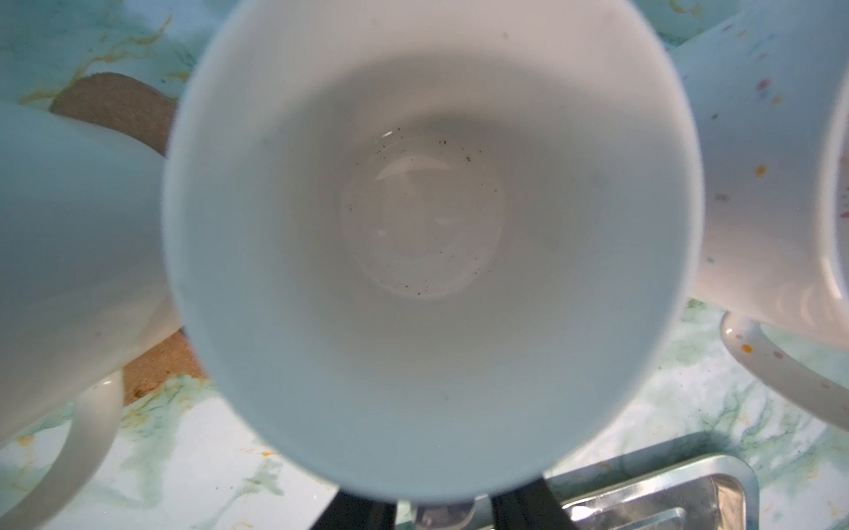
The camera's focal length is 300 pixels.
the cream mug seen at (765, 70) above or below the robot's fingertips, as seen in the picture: above
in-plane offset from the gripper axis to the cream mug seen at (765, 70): 7.7 cm to the right, then 9.2 cm up
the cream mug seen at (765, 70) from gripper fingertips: 12.1 cm
